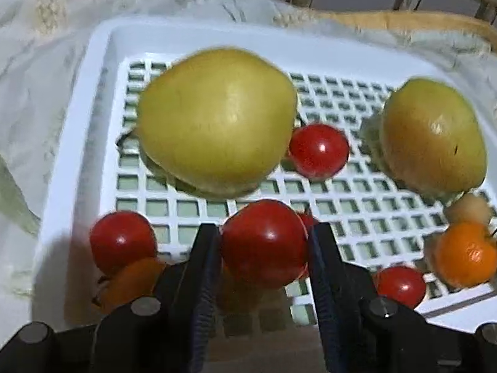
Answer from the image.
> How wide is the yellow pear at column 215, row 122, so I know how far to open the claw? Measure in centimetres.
Probably around 7.1 cm.
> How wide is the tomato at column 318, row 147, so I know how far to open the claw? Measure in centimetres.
Probably around 3.5 cm.
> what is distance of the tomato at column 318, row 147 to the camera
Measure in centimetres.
I'd estimate 21.2 cm.
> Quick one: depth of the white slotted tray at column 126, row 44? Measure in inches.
It's about 10.4 in away.
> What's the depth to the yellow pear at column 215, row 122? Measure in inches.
It's 6.3 in away.
